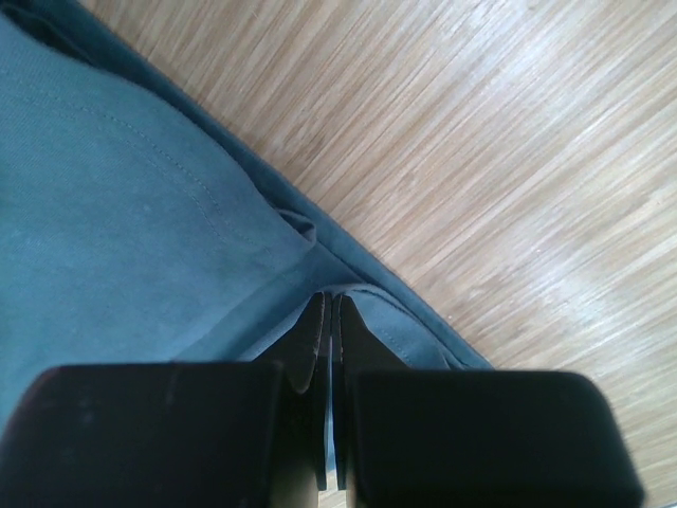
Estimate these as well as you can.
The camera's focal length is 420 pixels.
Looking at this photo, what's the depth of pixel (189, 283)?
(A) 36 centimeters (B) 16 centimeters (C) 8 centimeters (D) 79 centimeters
B
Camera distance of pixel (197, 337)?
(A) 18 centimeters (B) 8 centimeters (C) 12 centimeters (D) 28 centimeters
A
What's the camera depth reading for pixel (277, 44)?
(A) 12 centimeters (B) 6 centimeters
A
